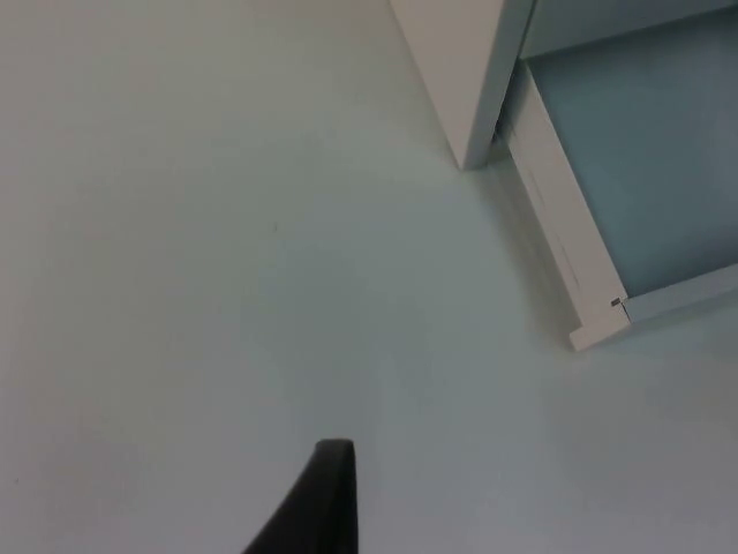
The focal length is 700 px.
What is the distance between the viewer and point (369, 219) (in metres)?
0.427

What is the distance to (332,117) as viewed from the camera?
0.455 metres

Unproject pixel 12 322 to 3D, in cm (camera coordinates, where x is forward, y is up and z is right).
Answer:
(39.8, -1.8, -20.1)

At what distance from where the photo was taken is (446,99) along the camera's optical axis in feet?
1.398

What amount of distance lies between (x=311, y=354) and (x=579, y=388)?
14.8 cm

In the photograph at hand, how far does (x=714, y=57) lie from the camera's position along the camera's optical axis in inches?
15.88

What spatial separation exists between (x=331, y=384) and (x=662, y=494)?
0.182 m

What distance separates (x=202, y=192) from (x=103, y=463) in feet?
0.544

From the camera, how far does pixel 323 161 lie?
1.452 feet

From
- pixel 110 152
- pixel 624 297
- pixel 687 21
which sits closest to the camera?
pixel 624 297

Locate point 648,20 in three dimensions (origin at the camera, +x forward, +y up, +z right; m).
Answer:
(0.356, 0.134, 0.137)

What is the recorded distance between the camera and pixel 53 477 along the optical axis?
1.201 feet

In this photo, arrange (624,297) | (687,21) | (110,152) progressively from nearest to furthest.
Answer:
(624,297) < (687,21) < (110,152)

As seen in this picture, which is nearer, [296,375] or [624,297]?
[624,297]

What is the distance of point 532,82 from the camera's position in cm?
36.2

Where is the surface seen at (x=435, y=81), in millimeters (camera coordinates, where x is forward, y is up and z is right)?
(440, 129, 38)

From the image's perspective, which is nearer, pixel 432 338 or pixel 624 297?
pixel 624 297

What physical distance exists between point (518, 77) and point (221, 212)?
0.187m

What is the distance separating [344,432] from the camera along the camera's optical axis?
378 millimetres

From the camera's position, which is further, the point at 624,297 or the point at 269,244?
the point at 269,244

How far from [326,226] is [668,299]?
19.5 cm

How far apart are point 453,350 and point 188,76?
25.0cm

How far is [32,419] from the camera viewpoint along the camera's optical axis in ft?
1.237
